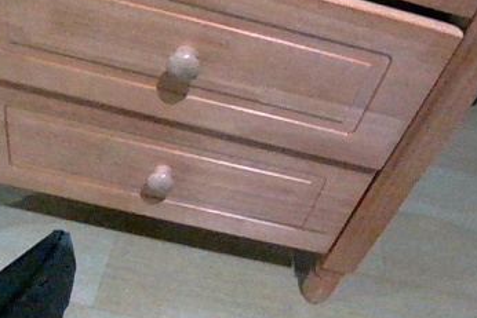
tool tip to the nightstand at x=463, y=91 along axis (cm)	28.6
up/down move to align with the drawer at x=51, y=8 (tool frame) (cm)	down: 4.2
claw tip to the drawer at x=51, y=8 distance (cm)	33.3
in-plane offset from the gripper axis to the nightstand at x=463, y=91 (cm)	right: 15.3 / down: 10.0
